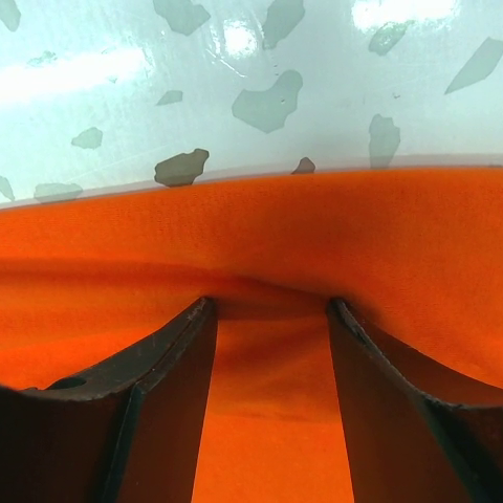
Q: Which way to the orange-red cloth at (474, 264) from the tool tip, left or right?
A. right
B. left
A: A
